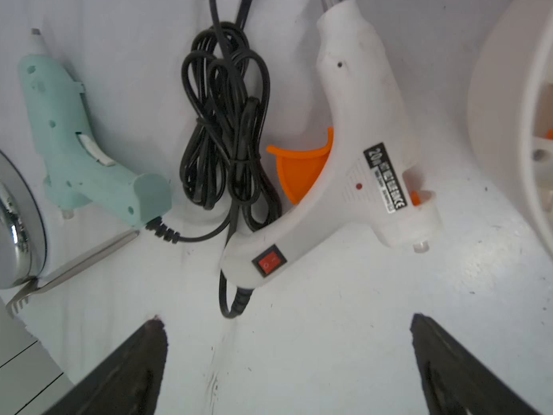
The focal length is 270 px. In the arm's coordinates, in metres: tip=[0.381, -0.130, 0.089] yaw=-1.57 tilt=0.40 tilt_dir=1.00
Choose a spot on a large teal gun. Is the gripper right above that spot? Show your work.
Large teal gun: at (86, 177)
Where the gripper would land: (318, 237)
Gap right in the picture ≈ -0.142 m
Gap up in the picture ≈ 0.030 m
Picture right, in the arm's axes = (cos(yaw), sin(yaw)) = (cos(-1.57), sin(-1.57)) = (0.001, -1.000)
Picture up, in the arm's axes = (-sin(yaw), cos(yaw)) = (1.000, 0.001)
Move = gap right × picture right + gap up × picture up = -0.142 × (0.001, -1.000) + 0.030 × (1.000, 0.001) = (0.030, 0.142) m
New position = tip + move = (0.381, -0.130) + (0.030, 0.142) = (0.411, 0.012) m
Distance to move = √(0.030² + 0.142²) = 0.145 m
Lined up (within 0.02 m)? 0.145 ≥ 0.02, so no
